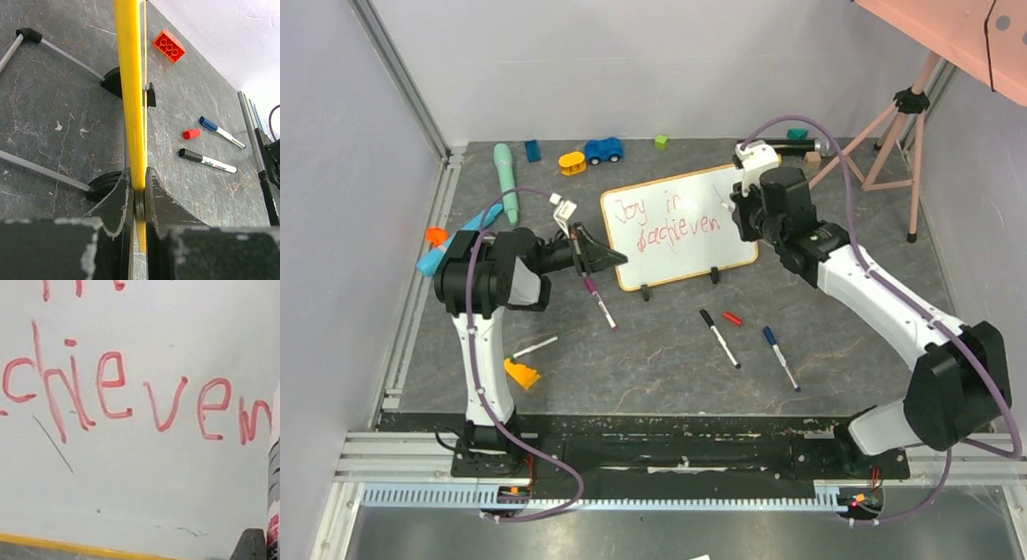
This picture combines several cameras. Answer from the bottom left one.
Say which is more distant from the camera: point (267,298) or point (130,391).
Point (130,391).
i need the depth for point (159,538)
0.309 m.
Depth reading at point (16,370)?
0.276 m.
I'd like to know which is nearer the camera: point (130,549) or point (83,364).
Point (83,364).
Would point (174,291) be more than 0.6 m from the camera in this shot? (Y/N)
N.
